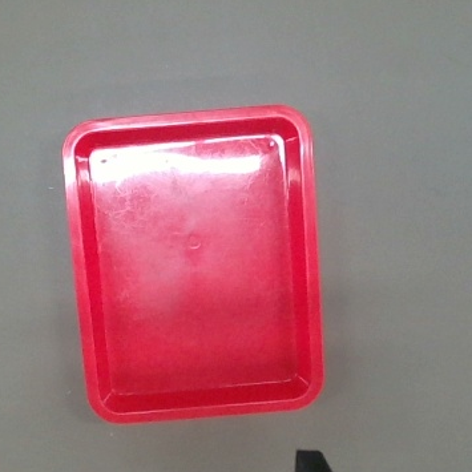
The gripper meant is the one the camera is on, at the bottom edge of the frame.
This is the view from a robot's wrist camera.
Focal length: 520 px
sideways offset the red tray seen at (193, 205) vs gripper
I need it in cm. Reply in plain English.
Centering the tool tip on the red tray seen at (193, 205) calls for a sideways translation of 2.7 cm to the right.

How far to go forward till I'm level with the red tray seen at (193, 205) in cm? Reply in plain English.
Projected onto the approach axis, the distance from the fingertips to the red tray seen at (193, 205) comes to 42.3 cm.

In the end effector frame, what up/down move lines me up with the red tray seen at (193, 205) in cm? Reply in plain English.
Viewed through the wrist-mounted camera, the red tray seen at (193, 205) is displaced vertically from the gripper's boresight by 8.7 cm up.

